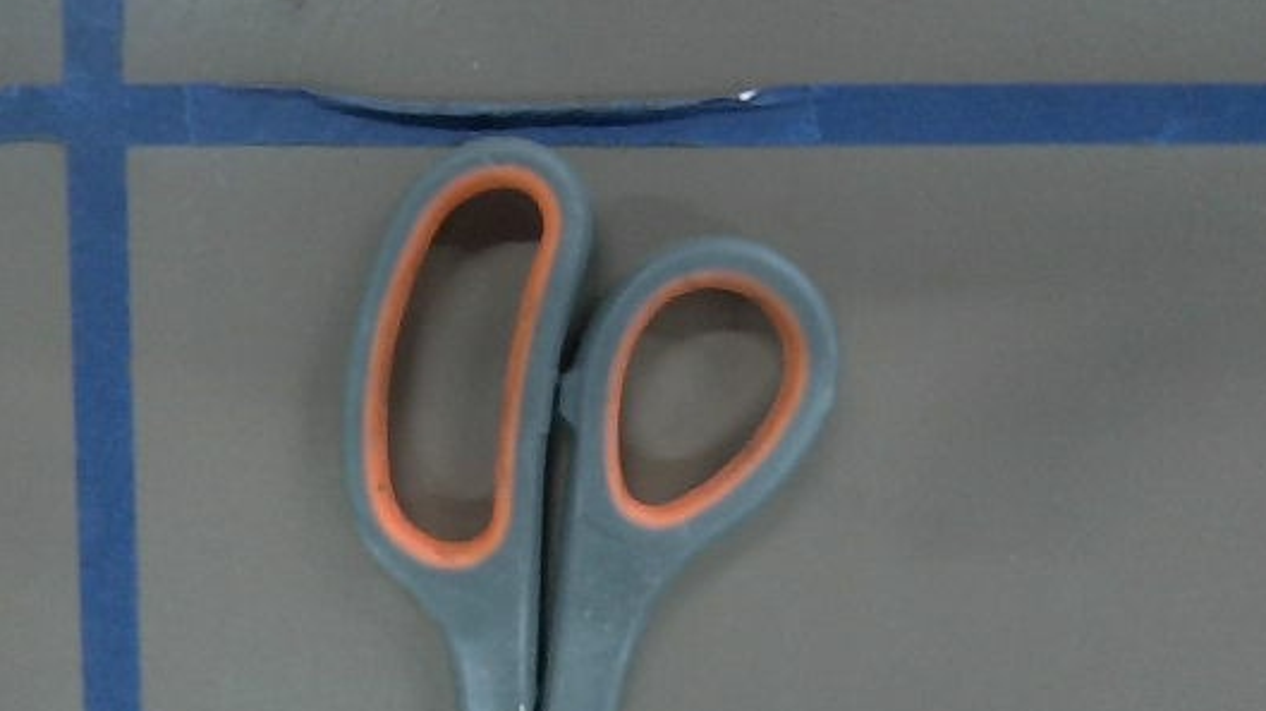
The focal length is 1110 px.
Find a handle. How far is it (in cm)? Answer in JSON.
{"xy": [475, 582], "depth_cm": 18.1}
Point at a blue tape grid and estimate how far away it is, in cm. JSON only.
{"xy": [104, 116], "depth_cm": 18.2}
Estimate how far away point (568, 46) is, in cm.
18.3
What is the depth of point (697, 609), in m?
0.19
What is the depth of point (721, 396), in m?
0.19
